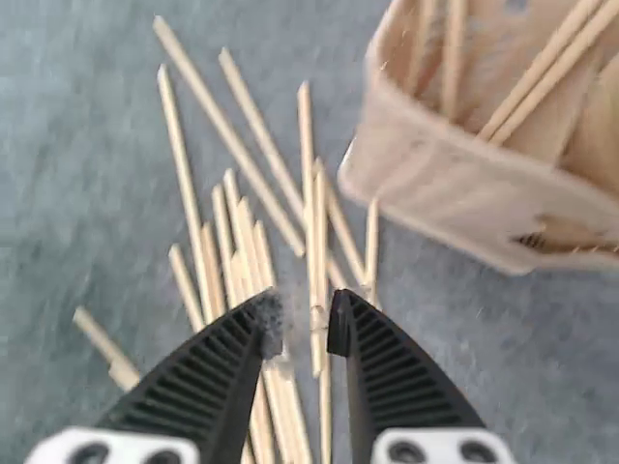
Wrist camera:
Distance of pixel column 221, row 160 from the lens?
29.4 centimeters.
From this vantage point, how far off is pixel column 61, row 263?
28.1 centimeters.
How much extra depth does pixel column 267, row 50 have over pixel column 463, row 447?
23.3 centimeters.
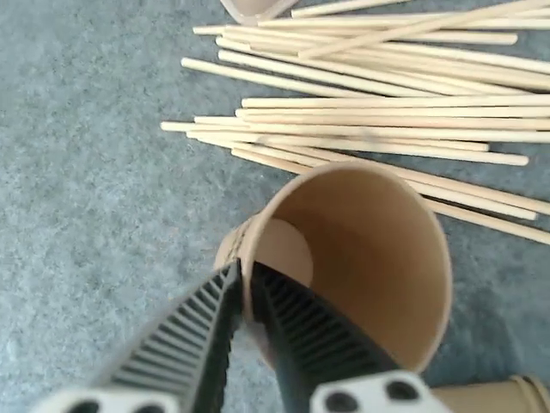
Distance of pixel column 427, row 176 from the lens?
20.9 centimeters.
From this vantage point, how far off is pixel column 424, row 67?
21.5 centimeters.
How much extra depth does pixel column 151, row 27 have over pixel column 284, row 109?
3.7 centimeters.
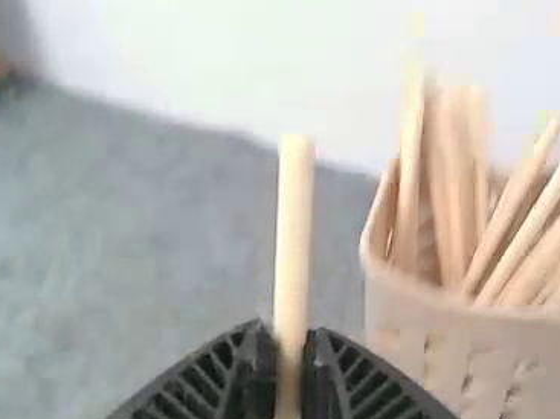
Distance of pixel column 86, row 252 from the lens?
46.4 centimeters.
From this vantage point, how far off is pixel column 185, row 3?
49.9 centimeters.
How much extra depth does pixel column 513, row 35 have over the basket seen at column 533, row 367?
17.0 centimeters.
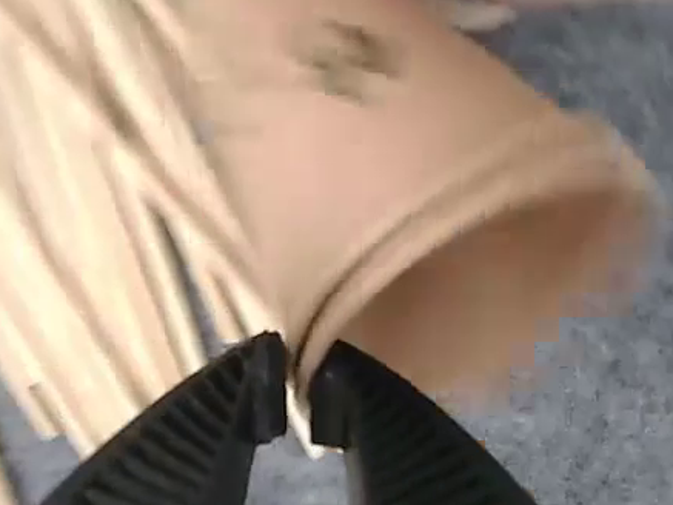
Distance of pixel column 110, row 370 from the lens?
20.9 centimeters.
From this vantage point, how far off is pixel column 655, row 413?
22.8 centimeters.
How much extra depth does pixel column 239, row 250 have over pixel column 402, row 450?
10.7 centimeters.
